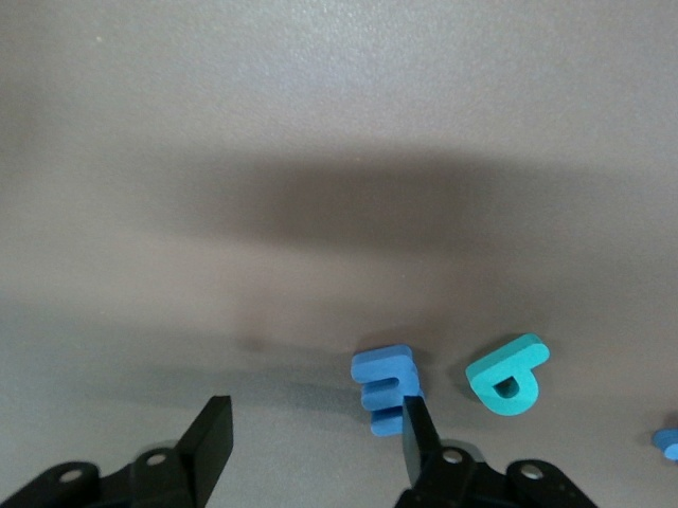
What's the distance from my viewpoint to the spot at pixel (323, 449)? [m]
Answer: The depth is 0.176 m.
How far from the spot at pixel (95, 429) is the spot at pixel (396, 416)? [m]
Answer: Around 0.130 m, point to point.
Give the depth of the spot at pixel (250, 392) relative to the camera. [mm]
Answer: Roughly 167 mm from the viewpoint.
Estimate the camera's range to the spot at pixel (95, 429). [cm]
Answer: About 17.7 cm.
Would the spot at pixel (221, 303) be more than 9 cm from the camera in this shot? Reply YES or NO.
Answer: YES
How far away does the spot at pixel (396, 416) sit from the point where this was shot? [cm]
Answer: Around 15.9 cm.
